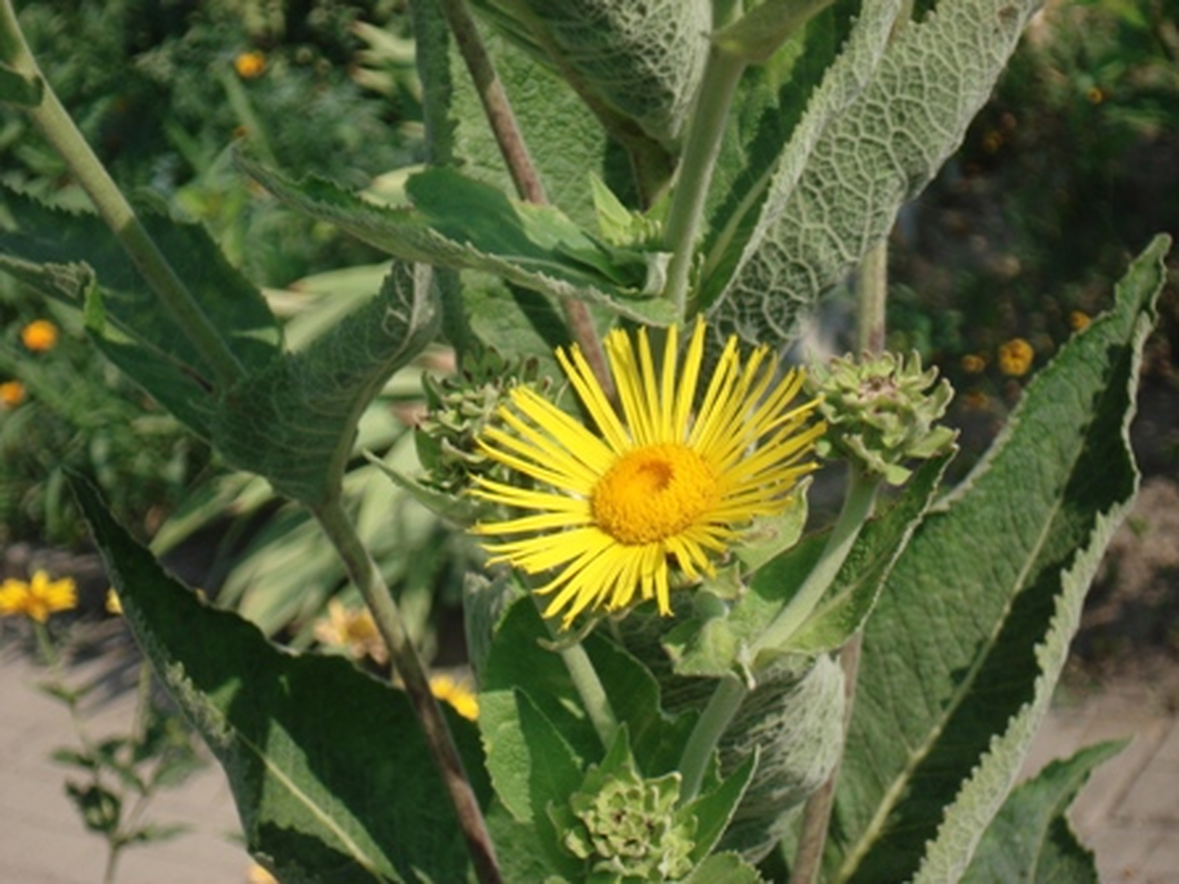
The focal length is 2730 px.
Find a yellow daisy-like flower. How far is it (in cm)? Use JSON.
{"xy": [646, 469], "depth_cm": 58.4}
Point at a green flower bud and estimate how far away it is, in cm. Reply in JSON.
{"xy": [464, 419], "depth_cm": 57.5}
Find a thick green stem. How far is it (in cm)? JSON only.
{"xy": [698, 172], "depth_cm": 55.5}
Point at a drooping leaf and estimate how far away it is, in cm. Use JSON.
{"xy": [477, 238], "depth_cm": 56.7}
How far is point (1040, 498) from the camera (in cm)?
71.0
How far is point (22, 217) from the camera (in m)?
0.668
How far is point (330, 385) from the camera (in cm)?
61.7
